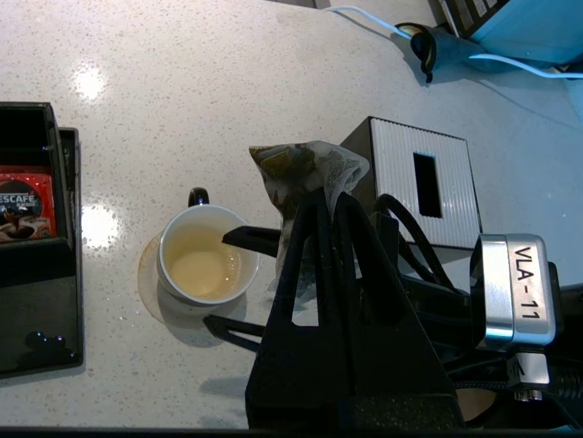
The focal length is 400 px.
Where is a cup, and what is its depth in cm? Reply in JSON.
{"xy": [212, 219], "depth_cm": 37.6}
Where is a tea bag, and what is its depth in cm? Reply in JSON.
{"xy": [309, 166], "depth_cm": 13.9}
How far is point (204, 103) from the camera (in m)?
0.499
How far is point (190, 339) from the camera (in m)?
0.412
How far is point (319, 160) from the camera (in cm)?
13.8
